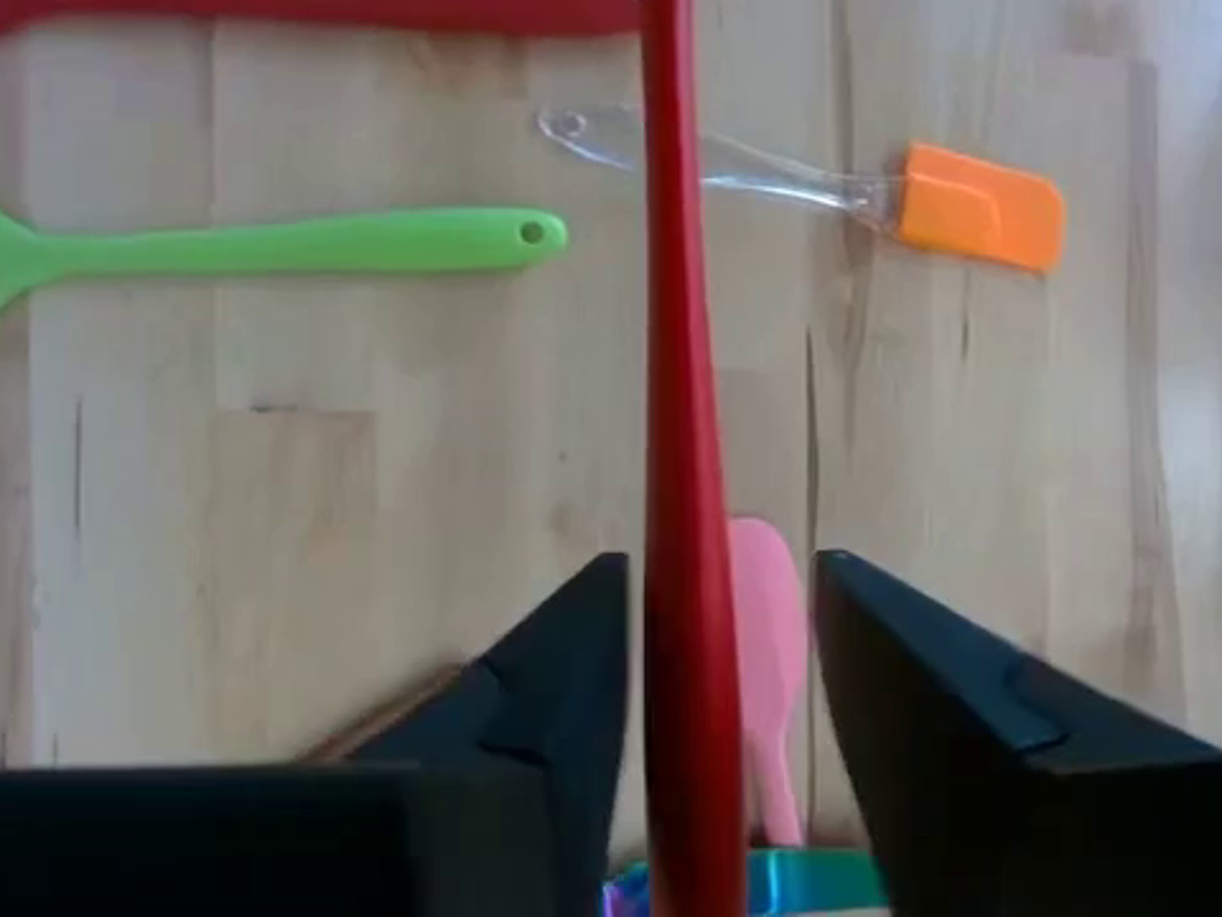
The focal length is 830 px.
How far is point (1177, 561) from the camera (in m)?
0.293
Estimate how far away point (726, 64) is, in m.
0.259
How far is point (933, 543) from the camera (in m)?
0.274
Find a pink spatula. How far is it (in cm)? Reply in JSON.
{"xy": [770, 607], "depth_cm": 25.9}
